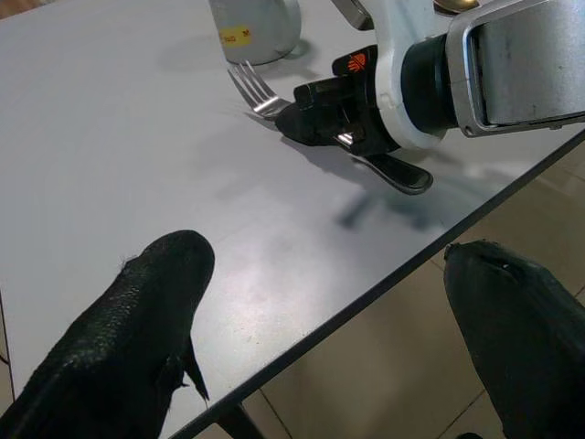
camera proximity the surface at <330, 286> vs the surface at <161, 135>: surface at <330, 286>
3D distance between the surface at <516, 176> and the surface at <330, 286> (m): 0.15
the surface at <401, 273> observed depth (m): 0.22
nearer the camera, the surface at <422, 89> or the surface at <224, 133>: surface at <422, 89>
distance from camera to the surface at <516, 176> (m): 0.25
sensor-to-surface at <130, 198> distance (m): 0.27
the surface at <422, 89> to the surface at <161, 135> dist (m): 0.22
